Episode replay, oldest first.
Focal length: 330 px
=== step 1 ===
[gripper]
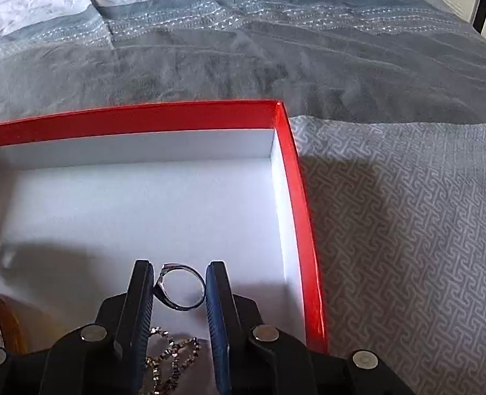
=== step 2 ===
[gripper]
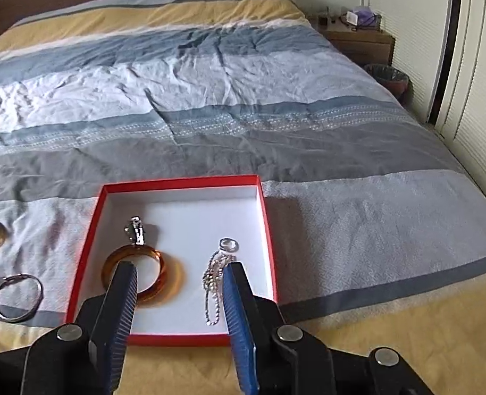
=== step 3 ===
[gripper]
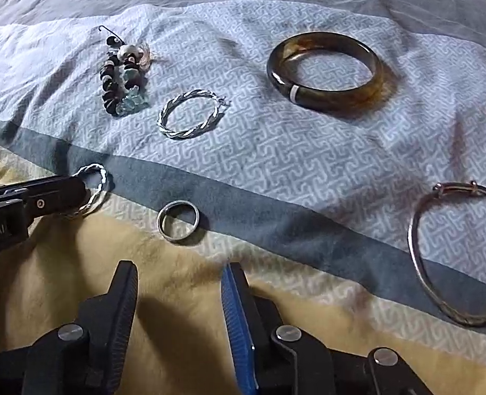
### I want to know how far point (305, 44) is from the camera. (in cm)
20.7 cm

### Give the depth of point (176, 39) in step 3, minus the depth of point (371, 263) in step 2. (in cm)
-13.0 cm

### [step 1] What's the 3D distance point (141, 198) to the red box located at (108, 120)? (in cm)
4.1 cm

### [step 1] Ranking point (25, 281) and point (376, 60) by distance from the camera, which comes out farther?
point (376, 60)

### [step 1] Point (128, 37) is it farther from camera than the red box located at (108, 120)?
yes

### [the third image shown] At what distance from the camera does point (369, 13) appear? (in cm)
21.9 cm

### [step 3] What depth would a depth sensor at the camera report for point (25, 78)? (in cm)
26.3 cm

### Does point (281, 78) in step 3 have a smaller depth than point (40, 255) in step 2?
yes

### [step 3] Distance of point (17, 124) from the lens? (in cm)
21.8 cm

